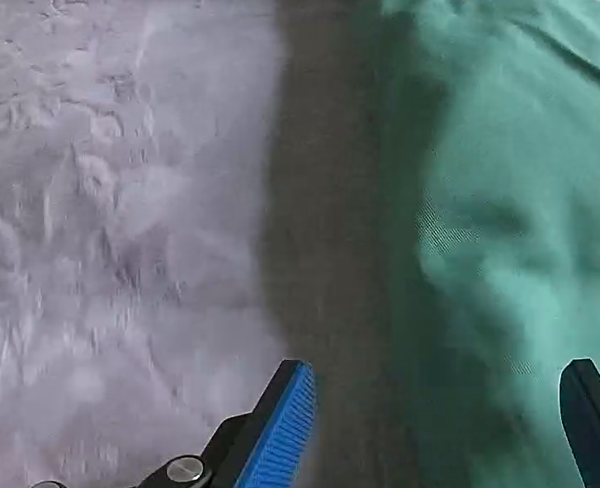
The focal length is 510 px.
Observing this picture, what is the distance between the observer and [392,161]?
0.177 m

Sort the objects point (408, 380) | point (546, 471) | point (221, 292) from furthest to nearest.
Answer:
point (221, 292) > point (408, 380) > point (546, 471)

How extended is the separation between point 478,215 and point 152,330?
13.3cm

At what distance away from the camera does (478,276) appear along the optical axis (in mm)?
147

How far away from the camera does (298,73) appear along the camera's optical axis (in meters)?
0.233

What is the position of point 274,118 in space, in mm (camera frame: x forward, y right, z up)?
(227, -13, 56)

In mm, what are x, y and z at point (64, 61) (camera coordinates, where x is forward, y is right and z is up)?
(237, -129, 92)

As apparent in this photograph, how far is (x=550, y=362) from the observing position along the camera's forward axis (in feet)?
0.435

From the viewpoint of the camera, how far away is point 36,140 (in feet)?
0.737

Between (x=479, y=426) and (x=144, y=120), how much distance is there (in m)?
0.190

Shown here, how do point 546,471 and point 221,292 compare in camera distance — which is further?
point 221,292

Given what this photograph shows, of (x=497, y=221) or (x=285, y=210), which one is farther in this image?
(x=285, y=210)

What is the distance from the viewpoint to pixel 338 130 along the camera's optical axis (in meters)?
0.224

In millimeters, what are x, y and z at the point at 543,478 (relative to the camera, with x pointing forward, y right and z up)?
(121, 65, -67)

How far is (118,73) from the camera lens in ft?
0.770

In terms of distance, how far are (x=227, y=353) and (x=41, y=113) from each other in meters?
0.151

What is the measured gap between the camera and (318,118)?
22.6cm

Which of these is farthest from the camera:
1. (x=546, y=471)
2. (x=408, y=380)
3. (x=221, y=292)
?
(x=221, y=292)

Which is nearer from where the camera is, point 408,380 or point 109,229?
point 408,380

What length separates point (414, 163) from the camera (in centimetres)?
16.5

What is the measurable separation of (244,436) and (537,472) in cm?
8.6

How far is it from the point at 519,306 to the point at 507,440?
0.040m

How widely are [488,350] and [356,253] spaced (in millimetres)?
80
